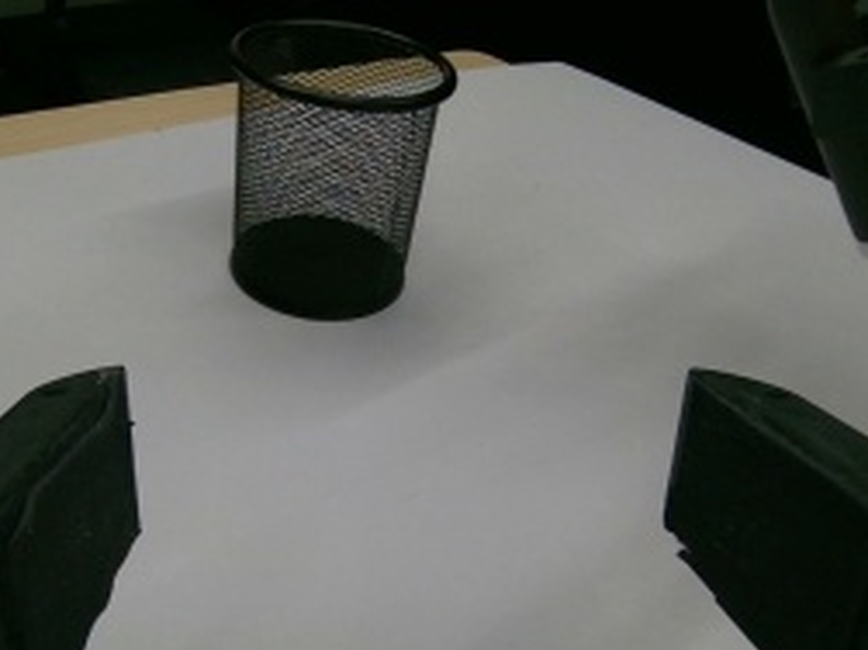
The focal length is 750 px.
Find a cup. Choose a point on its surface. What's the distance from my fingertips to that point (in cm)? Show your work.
Where the fingertips would meet: pixel (422, 428), depth ≈ 11.2 cm
Cup: pixel (344, 261), depth ≈ 31.4 cm
Forward = object depth − fingertip depth = 31.4 − 11.2 = 20.2 cm
Right of the fingertips ≈ -1.5 cm
Down from the fingertips ≈ -6.6 cm
Total distance = √(forward² + right² + down²) = √(20.2² + (-1.5)² + (-6.6)²) = 21.3 cm
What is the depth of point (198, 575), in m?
0.229
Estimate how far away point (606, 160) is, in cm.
50.8
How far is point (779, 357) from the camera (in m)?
0.359
